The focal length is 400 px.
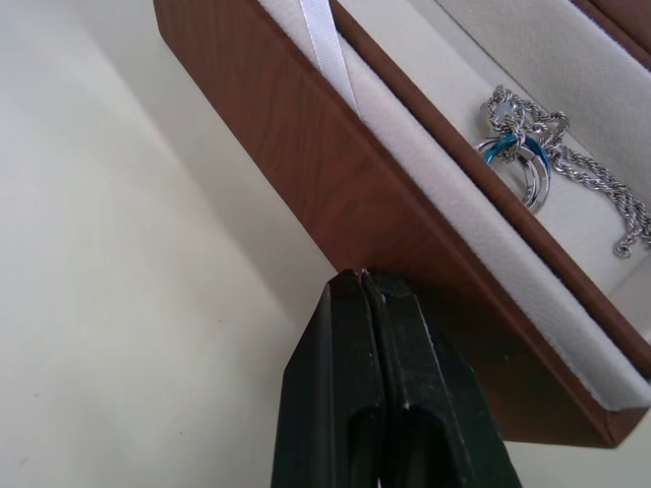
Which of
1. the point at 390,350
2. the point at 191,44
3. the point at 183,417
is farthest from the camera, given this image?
the point at 191,44

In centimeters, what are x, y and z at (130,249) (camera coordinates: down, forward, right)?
(0.3, 11.1, -5.4)

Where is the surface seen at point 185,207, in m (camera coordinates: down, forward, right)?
(-0.009, 0.118, -0.041)

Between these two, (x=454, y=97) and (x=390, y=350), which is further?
(x=454, y=97)

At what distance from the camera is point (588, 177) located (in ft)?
0.49

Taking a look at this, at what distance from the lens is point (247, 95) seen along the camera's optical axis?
0.11 metres

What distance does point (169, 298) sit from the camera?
108 mm

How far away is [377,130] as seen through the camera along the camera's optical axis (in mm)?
76

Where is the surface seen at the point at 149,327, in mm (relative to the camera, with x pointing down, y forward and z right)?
(23, 104, -46)

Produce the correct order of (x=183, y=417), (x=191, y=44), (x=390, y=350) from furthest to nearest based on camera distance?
1. (x=191, y=44)
2. (x=183, y=417)
3. (x=390, y=350)

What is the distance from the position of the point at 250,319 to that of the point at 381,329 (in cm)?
5.3

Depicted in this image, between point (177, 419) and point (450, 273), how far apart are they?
0.07 m

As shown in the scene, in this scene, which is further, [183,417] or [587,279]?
[183,417]

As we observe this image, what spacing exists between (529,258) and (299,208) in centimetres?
6.3

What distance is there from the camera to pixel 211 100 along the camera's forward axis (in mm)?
133

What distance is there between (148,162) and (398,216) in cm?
8.2

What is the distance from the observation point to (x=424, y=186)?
0.07 metres

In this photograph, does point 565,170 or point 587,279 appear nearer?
point 587,279

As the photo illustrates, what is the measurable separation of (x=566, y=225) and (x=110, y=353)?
0.15m

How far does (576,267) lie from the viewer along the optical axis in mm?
67

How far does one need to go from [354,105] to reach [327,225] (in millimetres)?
36

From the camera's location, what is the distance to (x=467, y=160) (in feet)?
0.23

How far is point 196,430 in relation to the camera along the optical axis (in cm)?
9.4
